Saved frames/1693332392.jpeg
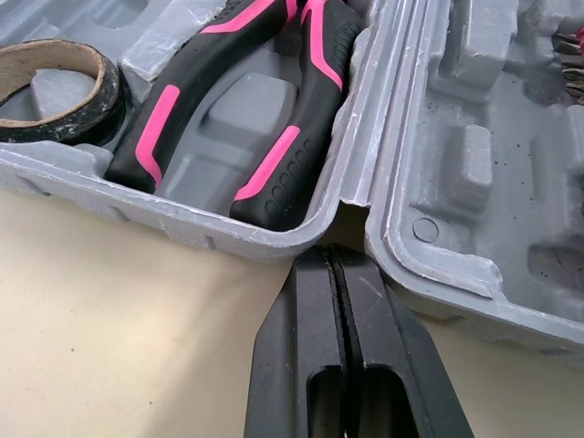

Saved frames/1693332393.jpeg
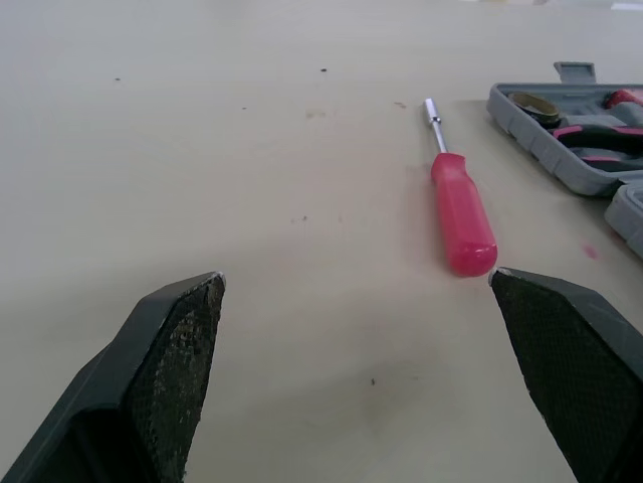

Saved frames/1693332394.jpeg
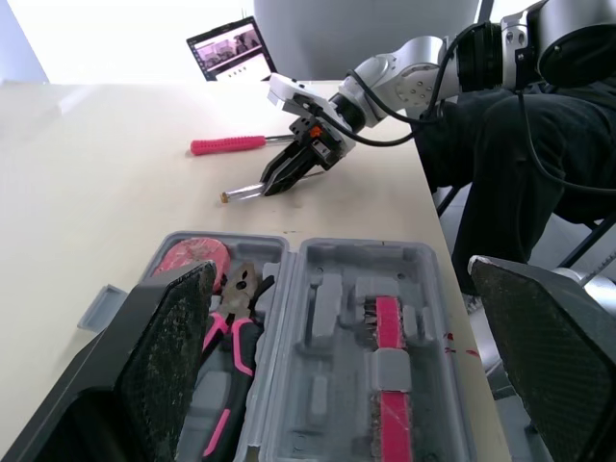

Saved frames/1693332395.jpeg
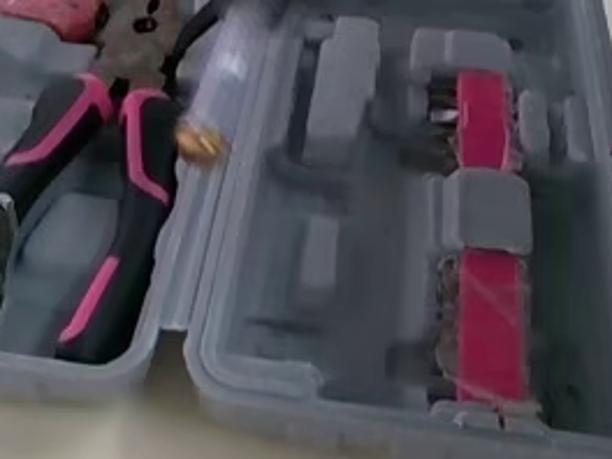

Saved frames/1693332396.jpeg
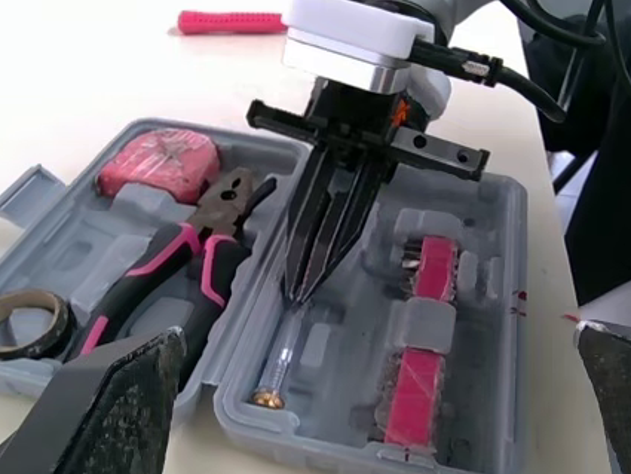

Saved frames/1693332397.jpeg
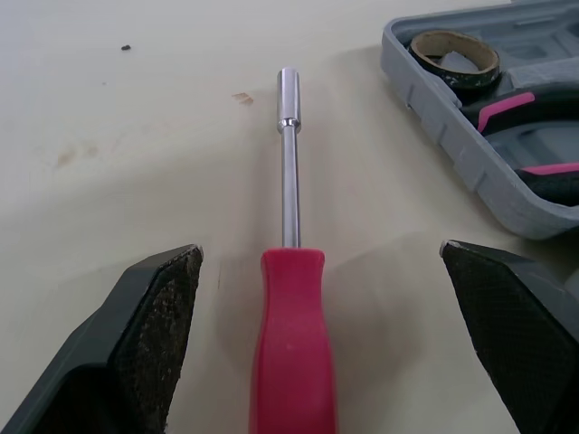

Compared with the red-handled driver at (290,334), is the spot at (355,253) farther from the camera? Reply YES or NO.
YES
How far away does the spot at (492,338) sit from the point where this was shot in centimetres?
8cm
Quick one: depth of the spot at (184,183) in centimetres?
13cm
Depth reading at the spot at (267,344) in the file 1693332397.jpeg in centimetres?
9cm
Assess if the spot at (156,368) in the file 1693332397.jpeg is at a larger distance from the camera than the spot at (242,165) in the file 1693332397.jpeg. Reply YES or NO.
NO
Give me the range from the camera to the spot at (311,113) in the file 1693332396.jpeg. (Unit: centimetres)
27cm
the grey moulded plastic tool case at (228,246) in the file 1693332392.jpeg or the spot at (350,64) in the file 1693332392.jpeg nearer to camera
The grey moulded plastic tool case at (228,246) in the file 1693332392.jpeg
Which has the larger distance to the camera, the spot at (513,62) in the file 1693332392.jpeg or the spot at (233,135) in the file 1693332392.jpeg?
The spot at (513,62) in the file 1693332392.jpeg
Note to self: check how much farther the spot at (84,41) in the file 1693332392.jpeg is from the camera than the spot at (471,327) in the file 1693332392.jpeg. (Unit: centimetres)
3cm
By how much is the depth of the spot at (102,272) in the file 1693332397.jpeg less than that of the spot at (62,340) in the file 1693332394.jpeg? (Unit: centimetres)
18cm
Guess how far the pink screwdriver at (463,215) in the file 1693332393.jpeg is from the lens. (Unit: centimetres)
20cm
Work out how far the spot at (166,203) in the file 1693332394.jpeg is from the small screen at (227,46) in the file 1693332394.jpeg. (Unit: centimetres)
65cm
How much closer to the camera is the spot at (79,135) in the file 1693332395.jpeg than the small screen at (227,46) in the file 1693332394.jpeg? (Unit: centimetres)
66cm
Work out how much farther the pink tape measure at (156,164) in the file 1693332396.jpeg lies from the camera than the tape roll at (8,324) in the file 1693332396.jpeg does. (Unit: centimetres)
8cm
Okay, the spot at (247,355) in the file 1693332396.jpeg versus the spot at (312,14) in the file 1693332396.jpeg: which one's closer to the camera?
The spot at (312,14) in the file 1693332396.jpeg
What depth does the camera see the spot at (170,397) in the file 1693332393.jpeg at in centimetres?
7cm
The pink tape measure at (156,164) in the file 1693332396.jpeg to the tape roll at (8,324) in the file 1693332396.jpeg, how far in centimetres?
12cm
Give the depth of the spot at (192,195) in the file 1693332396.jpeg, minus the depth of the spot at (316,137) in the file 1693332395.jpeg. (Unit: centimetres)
4cm
